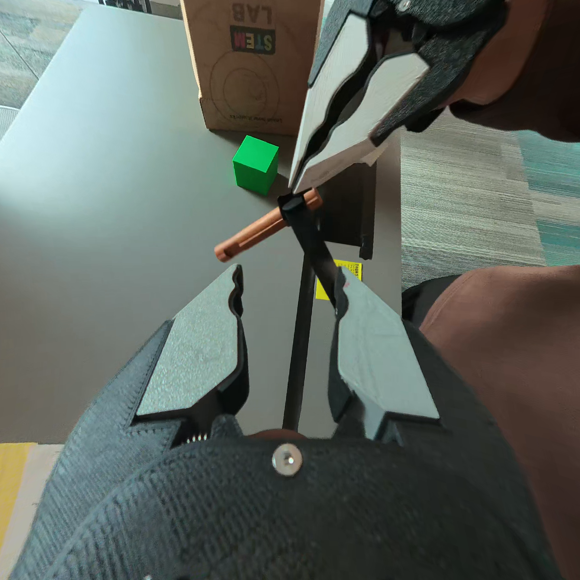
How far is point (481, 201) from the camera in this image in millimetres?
1445

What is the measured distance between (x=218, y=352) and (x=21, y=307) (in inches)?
18.67

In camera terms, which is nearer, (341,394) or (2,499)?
(341,394)

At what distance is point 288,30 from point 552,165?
84.67 inches

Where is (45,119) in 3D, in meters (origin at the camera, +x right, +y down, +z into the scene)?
(-0.466, -0.326, 0.464)

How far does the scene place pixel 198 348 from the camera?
0.262ft

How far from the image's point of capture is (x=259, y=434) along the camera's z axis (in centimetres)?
33.3

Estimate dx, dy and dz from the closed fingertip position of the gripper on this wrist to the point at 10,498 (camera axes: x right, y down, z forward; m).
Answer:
(-0.343, 0.271, 0.147)

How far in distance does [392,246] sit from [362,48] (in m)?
0.351

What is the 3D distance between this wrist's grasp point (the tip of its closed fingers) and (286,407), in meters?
0.278

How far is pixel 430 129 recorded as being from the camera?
5.193ft

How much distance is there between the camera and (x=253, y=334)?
38.5 cm

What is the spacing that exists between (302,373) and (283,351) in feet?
0.146

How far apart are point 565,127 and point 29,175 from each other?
72.2cm

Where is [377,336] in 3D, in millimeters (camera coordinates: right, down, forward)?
(30, 16, 84)

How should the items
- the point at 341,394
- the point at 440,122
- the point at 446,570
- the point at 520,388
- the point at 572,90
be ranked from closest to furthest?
the point at 446,570 → the point at 341,394 → the point at 572,90 → the point at 520,388 → the point at 440,122

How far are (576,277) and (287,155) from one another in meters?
0.461

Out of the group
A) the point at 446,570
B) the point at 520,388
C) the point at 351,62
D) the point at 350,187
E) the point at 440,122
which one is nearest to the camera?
the point at 446,570

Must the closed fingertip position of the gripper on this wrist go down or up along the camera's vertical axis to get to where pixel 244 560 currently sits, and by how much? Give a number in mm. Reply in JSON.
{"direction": "down", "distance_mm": 57}

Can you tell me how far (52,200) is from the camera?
16.46 inches

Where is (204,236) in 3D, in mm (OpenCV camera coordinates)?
(-150, -93, 426)

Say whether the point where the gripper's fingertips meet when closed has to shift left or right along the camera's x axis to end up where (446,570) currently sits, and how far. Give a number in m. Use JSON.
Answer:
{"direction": "right", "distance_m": 0.024}

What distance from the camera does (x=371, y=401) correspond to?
0.065m

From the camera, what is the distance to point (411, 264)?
1275 mm

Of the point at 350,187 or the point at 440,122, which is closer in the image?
the point at 350,187

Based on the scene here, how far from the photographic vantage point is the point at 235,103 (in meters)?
0.445

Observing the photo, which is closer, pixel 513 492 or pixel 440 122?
pixel 513 492
